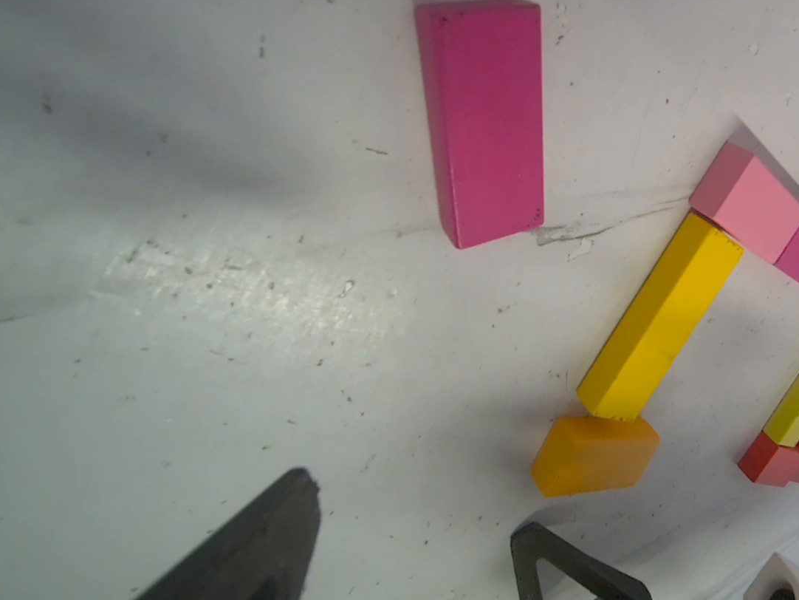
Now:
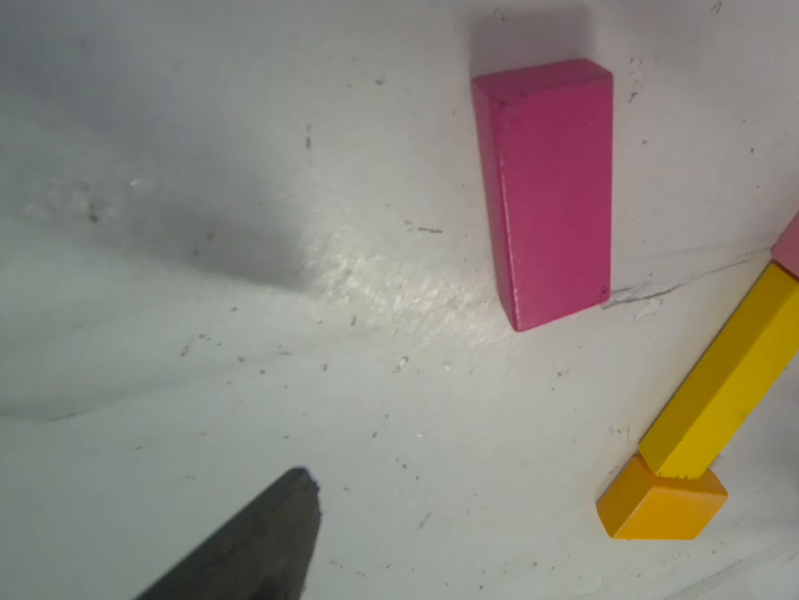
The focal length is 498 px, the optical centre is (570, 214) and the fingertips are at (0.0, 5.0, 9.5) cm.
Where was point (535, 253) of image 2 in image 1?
[474, 175]
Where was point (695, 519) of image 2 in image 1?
[631, 467]
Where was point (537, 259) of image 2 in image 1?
[476, 181]
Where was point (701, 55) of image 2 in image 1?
[619, 7]
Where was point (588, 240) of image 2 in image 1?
[523, 162]
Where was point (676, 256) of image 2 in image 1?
[604, 198]
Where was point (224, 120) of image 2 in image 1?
[182, 25]
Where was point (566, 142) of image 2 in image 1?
[500, 64]
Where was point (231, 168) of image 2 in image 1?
[187, 72]
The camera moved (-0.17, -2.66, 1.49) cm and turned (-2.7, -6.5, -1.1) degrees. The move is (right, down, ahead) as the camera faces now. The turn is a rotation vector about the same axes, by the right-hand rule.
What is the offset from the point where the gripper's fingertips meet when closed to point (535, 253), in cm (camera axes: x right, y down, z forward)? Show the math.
Same point in image 1: (474, 175)
Lens distortion: small
Corrected for the turn = (474, 175) rotated by (2.7, 6.5, 1.1) degrees = (532, 151)
Disparity in y = 151 - 253 = -102 px
Pixels from centre = 151 - 214 = -63 px
Depth = (focal length × move down - pixels from centre × move ahead) / disparity = (498 × (-2.66) - (-63) × 1.49) / (-102) = (-1324.68 - (-93.87)) / (-102) = -1230.81 / (-102) = 12.1 cm
Right of the camera = (x - centre x) × depth / focal length = (535 - 570) × 12.1 / 498 = -0.9 cm
Down from the camera = (y - centre y) × depth / focal length = (253 - 214) × 12.1 / 498 = 0.9 cm
Offset = (right, down, depth) - fingertips = (-0.9, 0.9, 12.1) - (0.0, 5.0, 9.5) = (-0.9, -4.1, 2.6) cm
Would closing now pinch that exact spot? no
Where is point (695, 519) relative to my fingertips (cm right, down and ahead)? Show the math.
Same point in image 1: (631, 467)
Lens distortion: small
Corrected for the turn = (631, 467) rotated by (2.7, 6.5, 1.1) degrees = (683, 444)
Disparity in y = 444 - 519 = -75 px
Pixels from centre = 444 - 214 = 230 px
Depth = (focal length × move down - pixels from centre × move ahead) / disparity = (498 × (-2.66) - 230 × 1.49) / (-75) = (-1324.68 - 342.7) / (-75) = -1667.38 / (-75) = 22.2 cm
Right of the camera ≈ 5.6 cm
Down from the camera ≈ 12.7 cm
Offset = (right, down, depth) - fingertips = (5.6, 12.7, 22.2) - (0.0, 5.0, 9.5) = (5.6, 7.7, 12.7) cm
Would closing now pinch that exact spot? no
